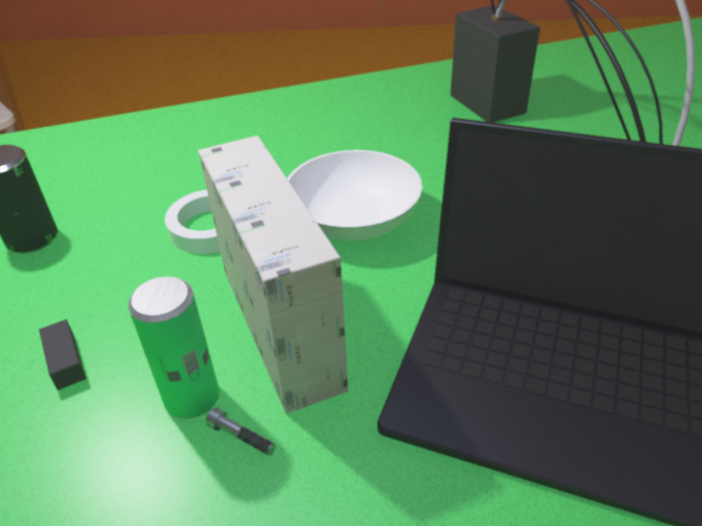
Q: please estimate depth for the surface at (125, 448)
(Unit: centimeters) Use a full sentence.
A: The distance from the camera to the surface at (125, 448) is 54.5 cm.
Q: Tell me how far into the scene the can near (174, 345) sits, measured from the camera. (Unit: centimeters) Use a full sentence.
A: The can near (174, 345) sits 50.3 cm from the camera.
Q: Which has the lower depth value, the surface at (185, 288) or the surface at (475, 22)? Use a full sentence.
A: Checking the surface at (185, 288) against the surface at (475, 22), the one with less depth is the surface at (185, 288).
